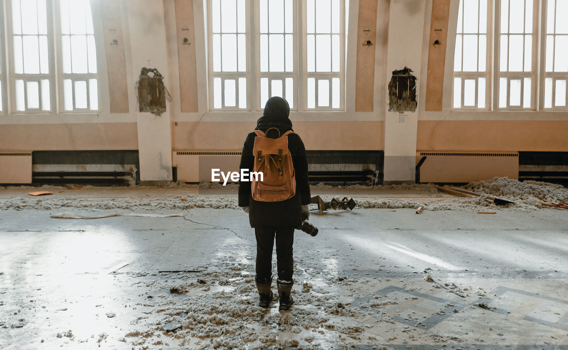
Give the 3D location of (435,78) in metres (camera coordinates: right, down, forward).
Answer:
(3.97, -2.52, 10.10)

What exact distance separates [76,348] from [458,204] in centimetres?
671

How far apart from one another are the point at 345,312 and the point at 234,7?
9.60m

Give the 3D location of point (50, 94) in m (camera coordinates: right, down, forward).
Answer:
(-6.32, -2.17, 10.40)

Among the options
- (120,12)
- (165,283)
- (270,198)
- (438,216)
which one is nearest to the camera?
(270,198)

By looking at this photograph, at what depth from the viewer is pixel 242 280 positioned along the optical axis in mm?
3168

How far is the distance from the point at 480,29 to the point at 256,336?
1090 centimetres

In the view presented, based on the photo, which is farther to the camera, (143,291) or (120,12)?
(120,12)

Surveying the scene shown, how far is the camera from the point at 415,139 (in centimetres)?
1010

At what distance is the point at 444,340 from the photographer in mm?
2168

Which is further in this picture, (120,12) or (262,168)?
(120,12)

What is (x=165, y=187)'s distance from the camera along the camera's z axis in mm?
9977

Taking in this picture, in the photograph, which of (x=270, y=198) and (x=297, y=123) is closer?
(x=270, y=198)

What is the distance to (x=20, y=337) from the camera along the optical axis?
2.19 metres

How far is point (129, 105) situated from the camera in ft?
33.3

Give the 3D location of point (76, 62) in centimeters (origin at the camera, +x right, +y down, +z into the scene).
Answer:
(-567, -306, 1049)

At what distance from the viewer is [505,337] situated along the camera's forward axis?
2189mm

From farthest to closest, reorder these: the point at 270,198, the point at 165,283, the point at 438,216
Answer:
the point at 438,216 → the point at 165,283 → the point at 270,198

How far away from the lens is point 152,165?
401 inches

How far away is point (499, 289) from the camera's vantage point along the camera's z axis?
294 cm

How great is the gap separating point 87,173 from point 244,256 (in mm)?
8173

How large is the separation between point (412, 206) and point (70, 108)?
9217 millimetres

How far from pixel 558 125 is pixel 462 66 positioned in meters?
2.88
